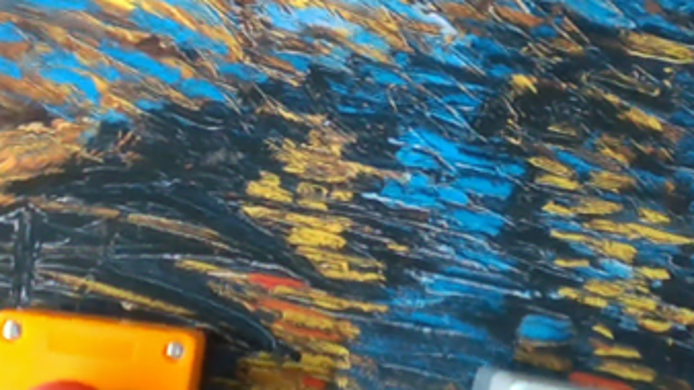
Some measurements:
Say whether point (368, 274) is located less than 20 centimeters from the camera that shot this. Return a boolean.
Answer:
false
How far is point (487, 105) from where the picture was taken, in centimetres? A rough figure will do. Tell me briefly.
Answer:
41 centimeters.
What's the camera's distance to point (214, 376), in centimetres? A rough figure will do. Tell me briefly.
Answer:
Somewhere near 39 centimeters.
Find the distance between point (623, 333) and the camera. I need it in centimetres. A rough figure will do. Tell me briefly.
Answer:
Depth: 40 centimeters.
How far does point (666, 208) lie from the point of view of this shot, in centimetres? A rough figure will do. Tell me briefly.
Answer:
41 centimeters, roughly.
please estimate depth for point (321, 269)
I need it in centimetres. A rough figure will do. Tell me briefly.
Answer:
Somewhere near 40 centimeters.
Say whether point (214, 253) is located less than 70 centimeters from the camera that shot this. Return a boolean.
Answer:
true
